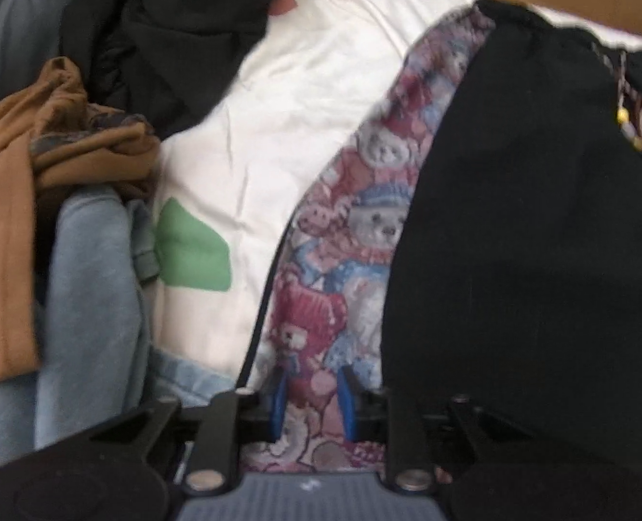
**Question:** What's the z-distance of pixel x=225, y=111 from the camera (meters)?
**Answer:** 0.269 m.

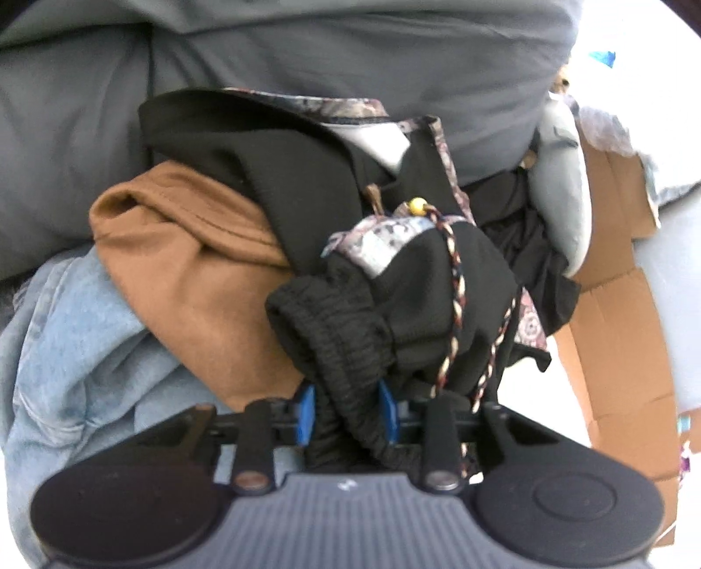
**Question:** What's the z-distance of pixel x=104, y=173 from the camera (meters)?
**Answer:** 0.157 m.

